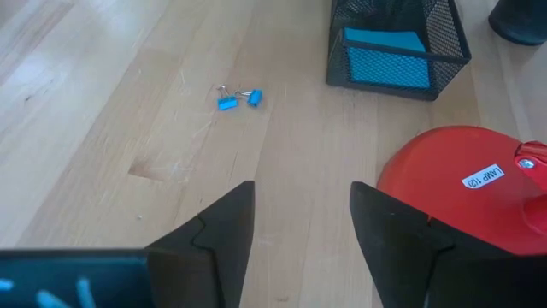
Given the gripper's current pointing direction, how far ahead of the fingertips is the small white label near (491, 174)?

3.4 inches.

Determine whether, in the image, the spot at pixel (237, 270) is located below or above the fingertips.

Below.

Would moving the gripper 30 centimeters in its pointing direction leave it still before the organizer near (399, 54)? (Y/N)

N.

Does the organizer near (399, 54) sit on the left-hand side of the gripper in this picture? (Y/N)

N.

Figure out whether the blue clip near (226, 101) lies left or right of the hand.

Left.

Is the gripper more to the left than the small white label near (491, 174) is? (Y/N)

Y.

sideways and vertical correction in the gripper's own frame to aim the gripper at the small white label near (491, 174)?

Right 5.8 inches, then down 1.1 inches.

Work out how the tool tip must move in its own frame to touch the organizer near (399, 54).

Right 3.6 inches, then up 2.0 inches, then forward 5.6 inches.

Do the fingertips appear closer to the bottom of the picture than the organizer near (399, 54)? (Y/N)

Y.

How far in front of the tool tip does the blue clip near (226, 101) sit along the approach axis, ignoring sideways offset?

5.8 inches.

